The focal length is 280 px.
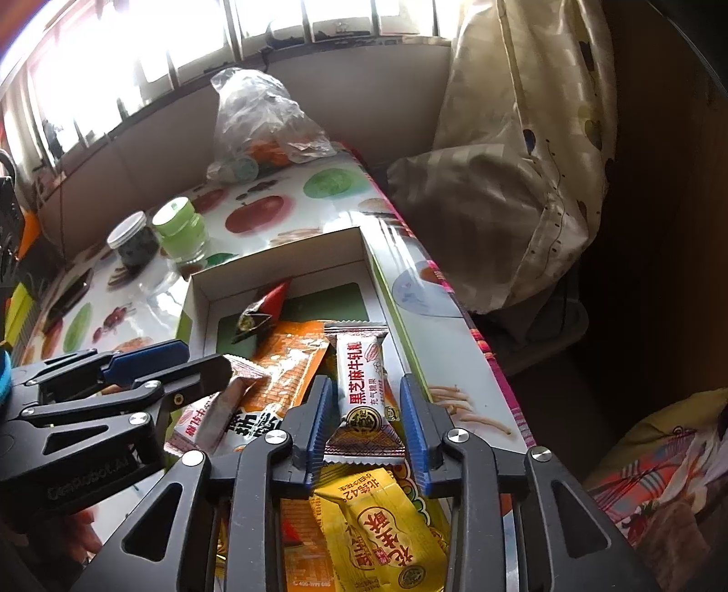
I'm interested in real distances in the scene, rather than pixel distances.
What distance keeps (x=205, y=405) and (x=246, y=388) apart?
0.089 ft

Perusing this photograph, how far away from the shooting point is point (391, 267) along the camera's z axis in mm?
228

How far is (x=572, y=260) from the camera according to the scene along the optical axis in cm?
37.1

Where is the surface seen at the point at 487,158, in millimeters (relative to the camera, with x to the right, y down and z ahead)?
(218, -263, 402)

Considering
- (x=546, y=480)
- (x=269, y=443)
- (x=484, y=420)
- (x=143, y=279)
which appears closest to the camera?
(x=546, y=480)

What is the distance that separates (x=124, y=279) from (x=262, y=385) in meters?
0.33

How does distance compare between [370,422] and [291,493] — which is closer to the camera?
[291,493]

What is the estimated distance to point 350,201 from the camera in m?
0.30

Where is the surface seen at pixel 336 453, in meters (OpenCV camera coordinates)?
(-0.011, 0.060, 0.106)

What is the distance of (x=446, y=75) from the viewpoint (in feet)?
1.41

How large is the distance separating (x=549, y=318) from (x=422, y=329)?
1.545 ft

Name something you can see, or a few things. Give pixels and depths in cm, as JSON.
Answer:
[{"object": "open cardboard box", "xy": [278, 254], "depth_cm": 20.9}, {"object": "red-black packet", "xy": [261, 310], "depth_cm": 18.3}, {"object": "orange packet", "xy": [290, 359], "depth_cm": 16.4}]

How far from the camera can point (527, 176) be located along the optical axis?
38.4cm

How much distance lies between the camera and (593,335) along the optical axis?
22.24 inches

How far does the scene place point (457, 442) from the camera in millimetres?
72

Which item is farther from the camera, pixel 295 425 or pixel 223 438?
pixel 223 438

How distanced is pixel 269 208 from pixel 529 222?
0.42m

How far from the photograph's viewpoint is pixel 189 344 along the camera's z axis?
0.17 metres
